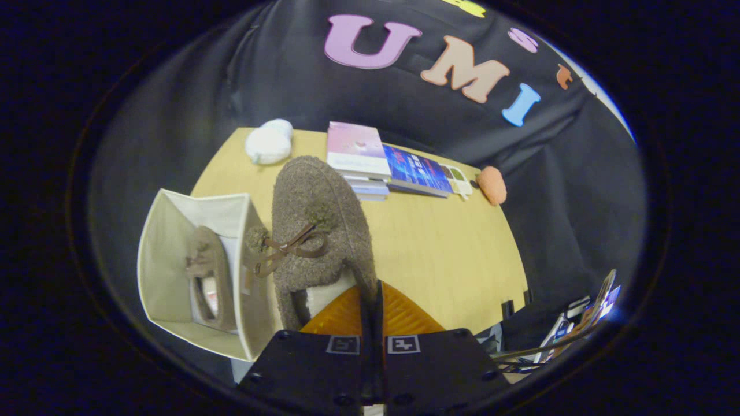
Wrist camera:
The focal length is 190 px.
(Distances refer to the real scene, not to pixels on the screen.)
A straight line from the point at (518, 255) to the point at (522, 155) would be 78.3 centimeters long.
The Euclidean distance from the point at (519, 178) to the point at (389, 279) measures 121.5 centimeters.
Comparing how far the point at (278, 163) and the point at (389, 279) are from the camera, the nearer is the point at (389, 279).
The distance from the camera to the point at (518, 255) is 59.7 centimeters.
